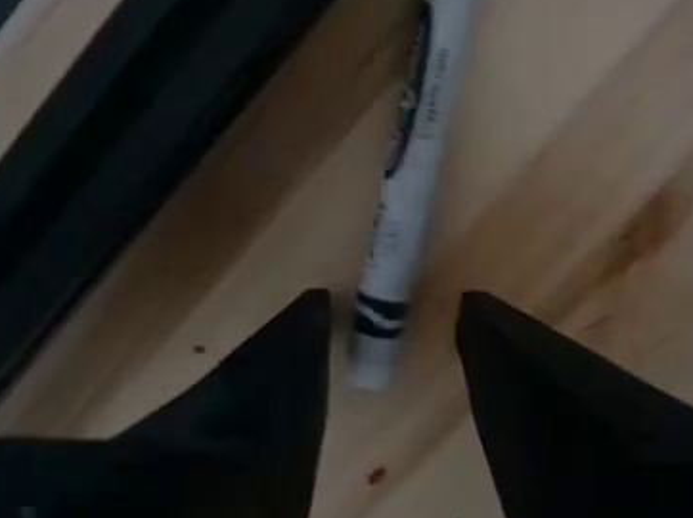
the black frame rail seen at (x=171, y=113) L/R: Left.
